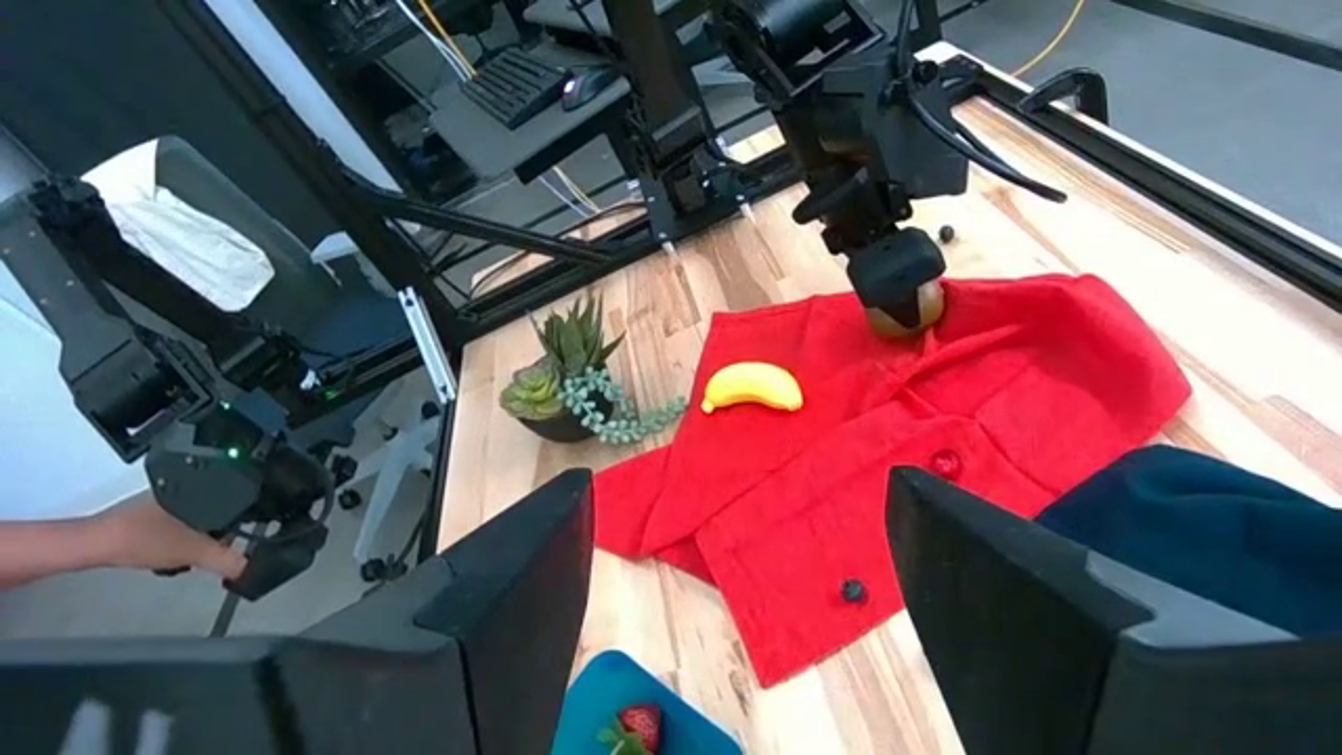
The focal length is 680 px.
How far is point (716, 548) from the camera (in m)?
0.501
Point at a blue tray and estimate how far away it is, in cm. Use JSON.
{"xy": [613, 684], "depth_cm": 42.9}
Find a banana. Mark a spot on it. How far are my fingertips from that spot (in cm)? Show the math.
Where the fingertips would meet: pixel (750, 493), depth ≈ 10.9 cm
Banana: pixel (747, 380), depth ≈ 59.0 cm
Ahead = object depth - fingertip depth = 59.0 - 10.9 = 48.1 cm
Right of the fingertips ≈ 4.4 cm
Down from the fingertips ≈ -1.6 cm
Total distance = √(ahead² + right² + down²) = √(48.1² + 4.4² + (-1.6)²) = 48.3 cm
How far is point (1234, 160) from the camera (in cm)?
170.0
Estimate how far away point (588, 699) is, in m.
0.419
